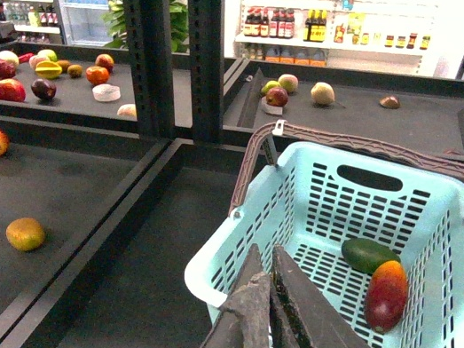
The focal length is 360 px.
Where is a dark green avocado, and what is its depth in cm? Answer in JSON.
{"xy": [369, 253], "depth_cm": 59.3}
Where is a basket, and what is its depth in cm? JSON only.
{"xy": [447, 231], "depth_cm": 49.1}
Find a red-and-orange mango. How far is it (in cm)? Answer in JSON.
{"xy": [385, 295], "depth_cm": 51.2}
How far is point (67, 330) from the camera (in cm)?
51.0
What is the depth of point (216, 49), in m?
0.779
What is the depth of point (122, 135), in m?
0.903
